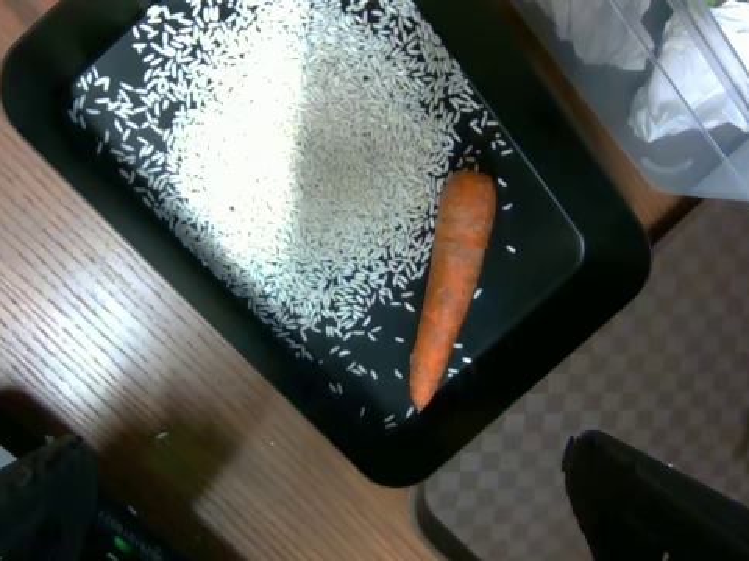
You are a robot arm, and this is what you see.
the black tray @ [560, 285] distance from viewpoint	29.1 centimeters
gripper advance to level with the carrot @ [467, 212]	16.7 centimeters
the black tray side relative to gripper (left/right)	right
L/R offset from the gripper to the carrot	6.9 centimeters right
